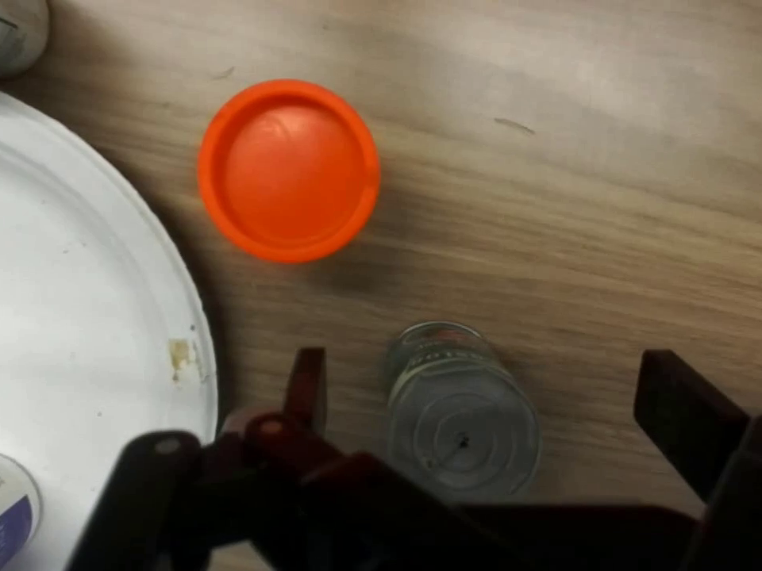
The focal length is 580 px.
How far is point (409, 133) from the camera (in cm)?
21.3
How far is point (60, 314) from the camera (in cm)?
22.3
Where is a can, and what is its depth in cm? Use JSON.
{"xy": [464, 429], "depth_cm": 16.3}
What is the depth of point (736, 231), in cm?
21.6
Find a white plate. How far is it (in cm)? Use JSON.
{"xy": [38, 346], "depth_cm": 22.5}
